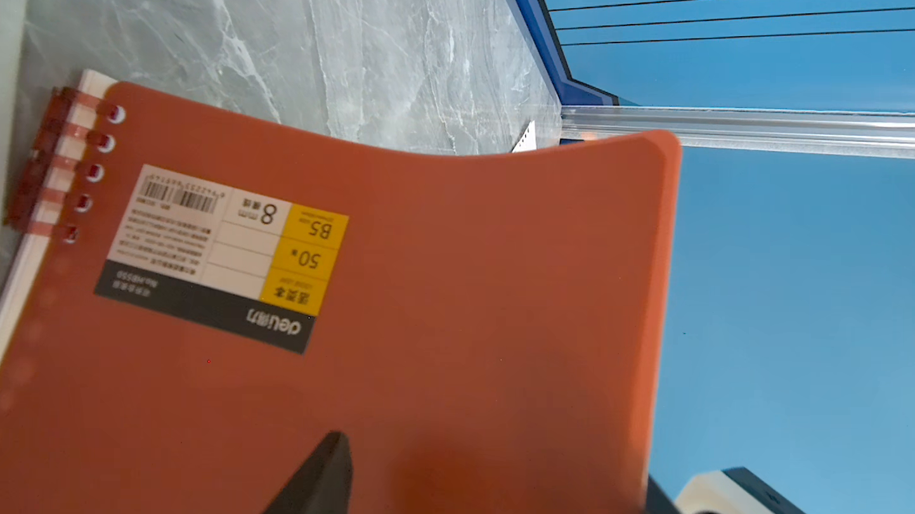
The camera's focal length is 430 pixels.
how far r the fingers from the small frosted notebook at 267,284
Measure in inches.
Roughly 2.6 in
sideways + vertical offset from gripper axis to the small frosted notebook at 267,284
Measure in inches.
Left 2.2 in; up 0.8 in
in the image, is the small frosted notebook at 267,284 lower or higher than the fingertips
Higher
